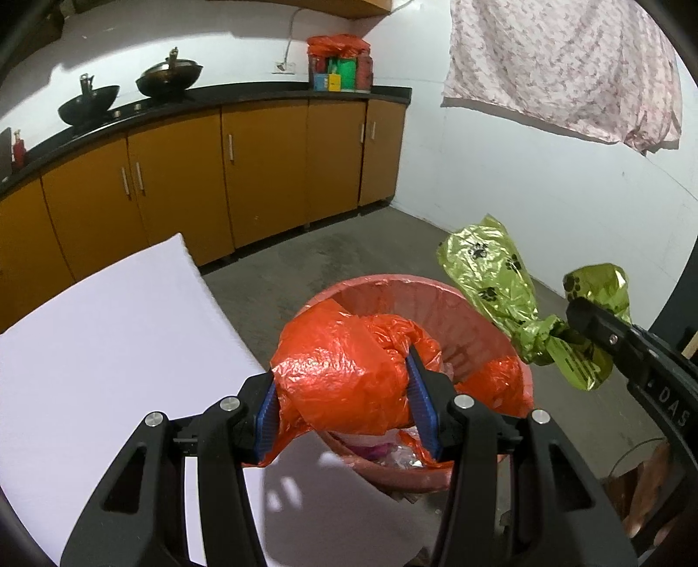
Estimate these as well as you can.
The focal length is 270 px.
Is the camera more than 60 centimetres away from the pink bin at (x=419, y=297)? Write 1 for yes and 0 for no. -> 0
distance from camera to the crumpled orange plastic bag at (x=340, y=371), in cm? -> 9.3 centimetres.
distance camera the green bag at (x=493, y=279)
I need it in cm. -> 17.9 centimetres.
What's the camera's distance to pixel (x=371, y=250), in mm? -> 1371 millimetres.
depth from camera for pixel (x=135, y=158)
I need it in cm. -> 64.1 centimetres.
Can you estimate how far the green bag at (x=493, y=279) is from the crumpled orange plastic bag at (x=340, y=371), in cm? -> 14.4 centimetres.
